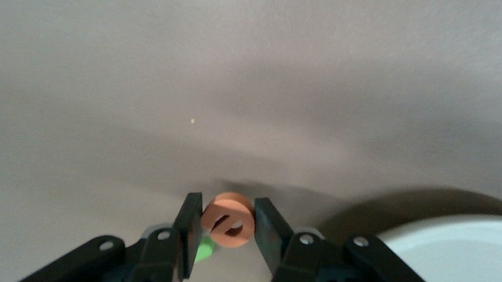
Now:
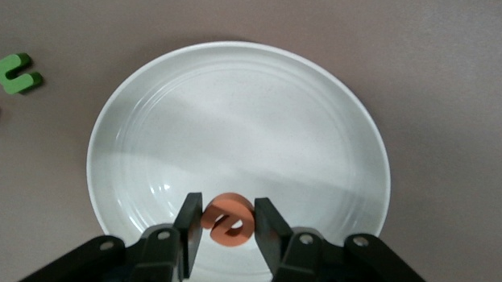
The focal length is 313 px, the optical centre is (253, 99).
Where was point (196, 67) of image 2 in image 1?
[418, 236]
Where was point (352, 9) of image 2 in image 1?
out of view
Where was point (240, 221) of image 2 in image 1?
moved
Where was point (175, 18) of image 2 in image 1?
[379, 176]
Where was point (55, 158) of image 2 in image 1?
out of view
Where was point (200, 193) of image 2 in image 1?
on the gripper
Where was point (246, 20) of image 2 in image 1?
[468, 172]
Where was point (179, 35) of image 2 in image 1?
[383, 192]
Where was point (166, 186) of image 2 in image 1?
out of view
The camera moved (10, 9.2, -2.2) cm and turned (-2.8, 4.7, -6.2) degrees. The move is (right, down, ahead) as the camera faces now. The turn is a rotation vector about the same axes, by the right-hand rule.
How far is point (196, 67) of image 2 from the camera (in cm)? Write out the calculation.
Match in image 1: (418, 236)
Lens distortion: small
Corrected for the turn = (418, 236) rotated by (2.8, -4.7, 6.2) degrees = (370, 228)
Disparity in x = 370 − 196 = 174 px
Pixels from centre = 370 − 253 = 117 px
Depth = (focal length × move right − pixels from centre × move ahead) / disparity = (313 × 10 − 117 × (-2.2)) / 174 = (3130 − (-257.4)) / 174 = 3387.4 / 174 = 19.5 cm
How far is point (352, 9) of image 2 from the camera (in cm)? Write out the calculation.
Match in image 1: out of view, so can't triangulate
Estimated depth ≈ 19.0 cm
